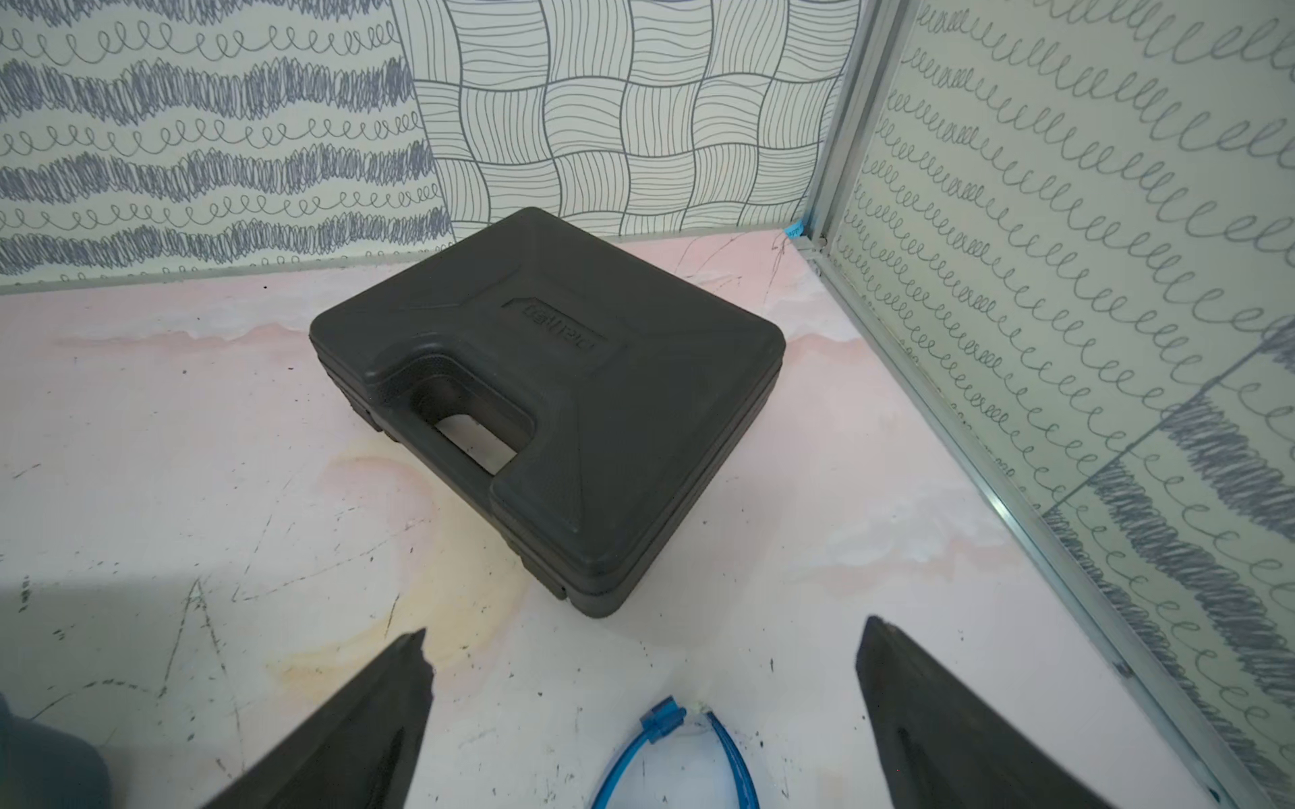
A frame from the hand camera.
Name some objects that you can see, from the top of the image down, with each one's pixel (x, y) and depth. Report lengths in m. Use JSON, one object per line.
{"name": "black plastic tool case", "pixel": [619, 385], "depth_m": 0.239}
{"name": "blue cable", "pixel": [666, 716], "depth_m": 0.182}

